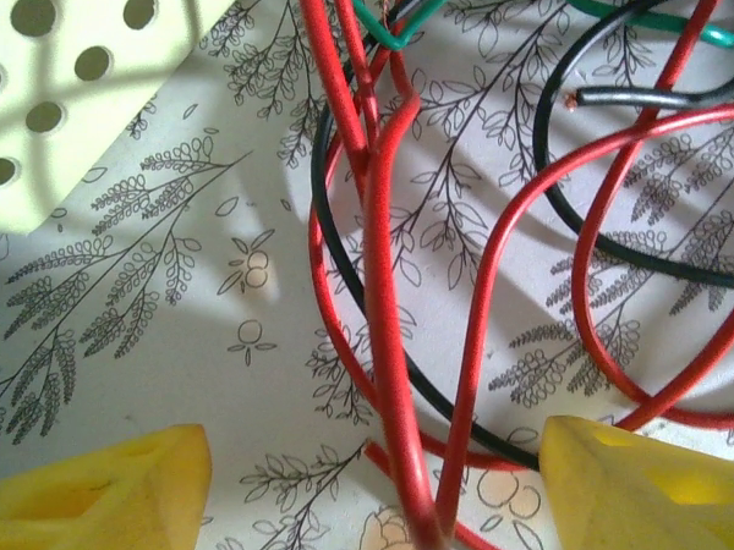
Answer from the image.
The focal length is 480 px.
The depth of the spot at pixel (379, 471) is 4 in.
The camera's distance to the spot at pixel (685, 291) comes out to 4 in.
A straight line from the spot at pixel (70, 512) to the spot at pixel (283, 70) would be 4 in long.
